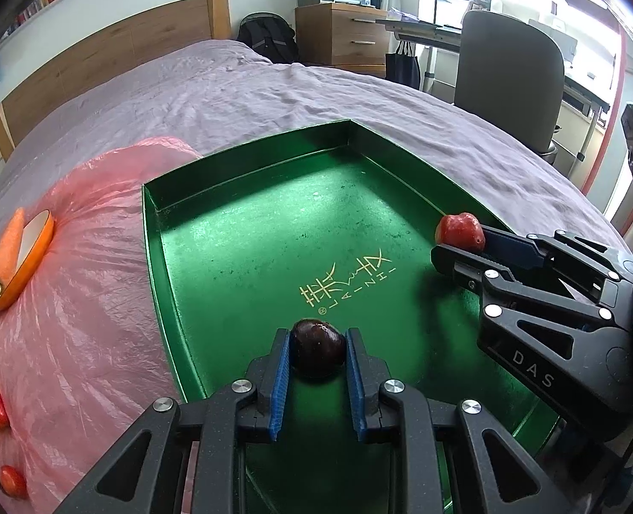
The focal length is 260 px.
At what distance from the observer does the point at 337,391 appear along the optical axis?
0.116 m

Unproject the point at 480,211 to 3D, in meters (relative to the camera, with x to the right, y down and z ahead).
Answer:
(0.123, -0.036, 0.168)

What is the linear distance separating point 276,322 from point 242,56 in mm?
1174

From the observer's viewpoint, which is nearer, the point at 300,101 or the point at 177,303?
the point at 177,303

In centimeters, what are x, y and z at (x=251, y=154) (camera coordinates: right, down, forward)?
(-6.0, -9.7, 22.7)

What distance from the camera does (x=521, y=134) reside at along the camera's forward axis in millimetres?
614

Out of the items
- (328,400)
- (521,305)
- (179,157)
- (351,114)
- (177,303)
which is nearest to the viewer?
(521,305)

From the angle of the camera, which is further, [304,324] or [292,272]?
[292,272]

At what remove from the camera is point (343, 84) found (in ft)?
1.510

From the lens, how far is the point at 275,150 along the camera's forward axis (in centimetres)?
23.8

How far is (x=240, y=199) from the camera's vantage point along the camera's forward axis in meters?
0.213

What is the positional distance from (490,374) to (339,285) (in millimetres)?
109

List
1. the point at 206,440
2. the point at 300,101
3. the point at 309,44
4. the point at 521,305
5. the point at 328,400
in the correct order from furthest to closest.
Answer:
1. the point at 309,44
2. the point at 300,101
3. the point at 328,400
4. the point at 521,305
5. the point at 206,440

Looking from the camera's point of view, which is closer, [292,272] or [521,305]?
[521,305]

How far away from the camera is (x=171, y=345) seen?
0.105 meters

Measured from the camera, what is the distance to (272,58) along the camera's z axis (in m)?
1.128

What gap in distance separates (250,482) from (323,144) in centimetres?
28.6

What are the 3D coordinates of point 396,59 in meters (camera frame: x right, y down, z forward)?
(0.448, -1.127, 1.122)

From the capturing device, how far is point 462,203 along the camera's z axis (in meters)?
0.181

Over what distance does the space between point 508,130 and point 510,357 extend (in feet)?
3.160

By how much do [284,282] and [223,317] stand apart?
0.043 meters

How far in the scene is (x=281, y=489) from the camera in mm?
83

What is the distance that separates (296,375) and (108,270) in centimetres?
16.8
